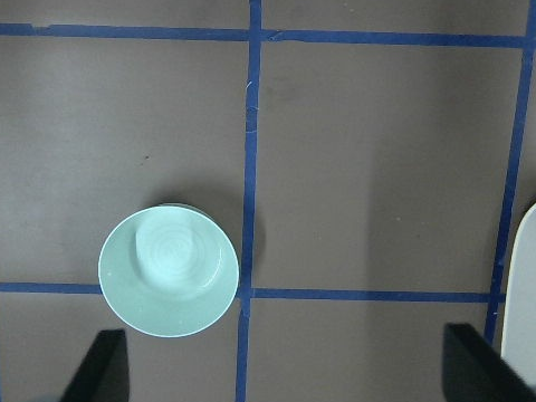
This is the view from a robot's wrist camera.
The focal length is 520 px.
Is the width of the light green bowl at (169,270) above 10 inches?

no

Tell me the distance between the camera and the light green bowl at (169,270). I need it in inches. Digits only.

19.1

